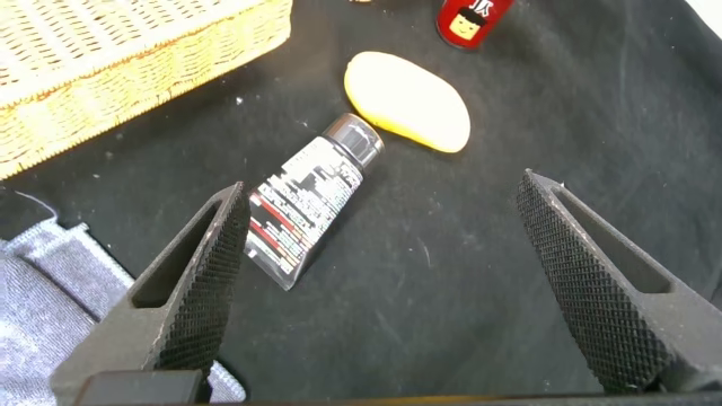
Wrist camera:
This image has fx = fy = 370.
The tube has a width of 2.1 inches.
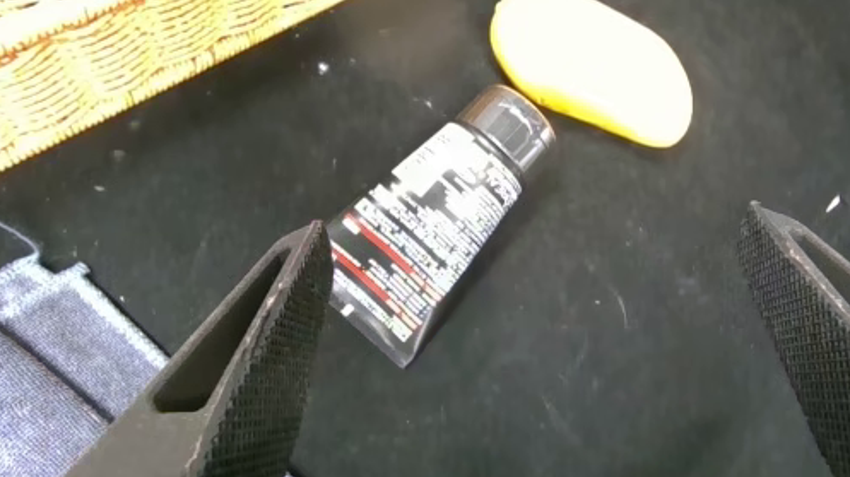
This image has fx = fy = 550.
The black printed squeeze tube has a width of 2.1 inches.
